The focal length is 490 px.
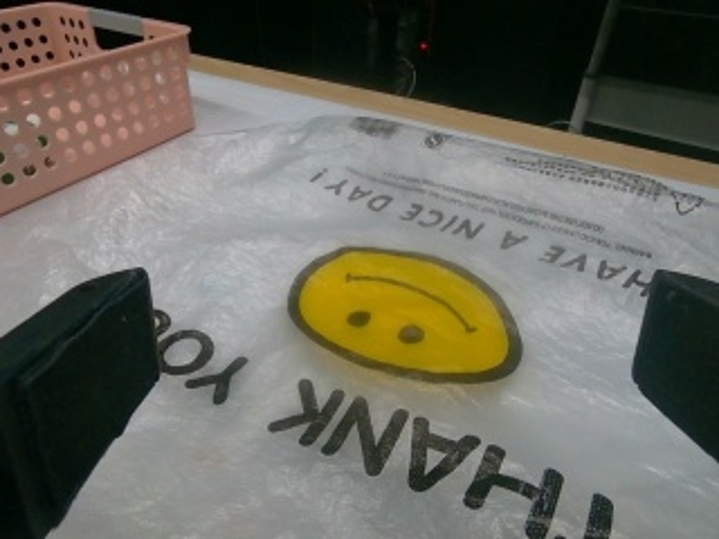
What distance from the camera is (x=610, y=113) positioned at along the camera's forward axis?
151.5 cm

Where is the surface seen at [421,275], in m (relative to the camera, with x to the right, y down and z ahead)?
(0.033, 0.003, 0.265)

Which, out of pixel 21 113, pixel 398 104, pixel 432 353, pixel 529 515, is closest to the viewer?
pixel 529 515

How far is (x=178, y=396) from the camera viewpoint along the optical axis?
20.5 centimetres

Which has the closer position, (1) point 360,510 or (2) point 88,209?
(1) point 360,510

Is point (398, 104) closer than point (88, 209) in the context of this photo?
No

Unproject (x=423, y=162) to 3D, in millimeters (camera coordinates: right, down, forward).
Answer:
(48, -80, 365)

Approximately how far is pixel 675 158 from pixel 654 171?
0.048 m

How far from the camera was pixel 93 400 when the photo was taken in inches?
2.63

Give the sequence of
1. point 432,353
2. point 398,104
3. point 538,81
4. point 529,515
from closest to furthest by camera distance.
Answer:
point 529,515 < point 432,353 < point 398,104 < point 538,81

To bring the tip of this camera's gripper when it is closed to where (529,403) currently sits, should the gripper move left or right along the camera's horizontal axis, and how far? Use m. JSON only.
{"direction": "right", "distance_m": 0.063}

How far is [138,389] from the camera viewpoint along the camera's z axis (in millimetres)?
79

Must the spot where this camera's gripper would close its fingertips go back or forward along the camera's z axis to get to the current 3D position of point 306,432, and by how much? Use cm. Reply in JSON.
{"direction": "forward", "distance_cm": 8.0}

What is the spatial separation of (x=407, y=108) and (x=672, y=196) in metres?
0.269

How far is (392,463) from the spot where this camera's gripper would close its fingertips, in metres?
0.096

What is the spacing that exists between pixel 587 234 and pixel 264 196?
20.7cm

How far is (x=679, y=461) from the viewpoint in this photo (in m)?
0.181

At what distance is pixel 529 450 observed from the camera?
18.7 centimetres

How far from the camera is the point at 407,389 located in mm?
208

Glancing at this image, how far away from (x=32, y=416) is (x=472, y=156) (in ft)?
1.157

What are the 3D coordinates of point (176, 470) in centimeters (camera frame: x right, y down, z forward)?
(-6.8, 7.5, 18.0)

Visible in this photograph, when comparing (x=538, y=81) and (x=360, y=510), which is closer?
(x=360, y=510)

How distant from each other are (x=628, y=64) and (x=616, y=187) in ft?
4.568

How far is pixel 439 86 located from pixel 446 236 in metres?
1.821

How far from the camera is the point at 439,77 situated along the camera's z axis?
1.931 m

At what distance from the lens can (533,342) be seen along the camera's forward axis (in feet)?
0.750

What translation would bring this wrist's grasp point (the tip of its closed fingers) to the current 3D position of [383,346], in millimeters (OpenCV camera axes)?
(3, 29, 113)
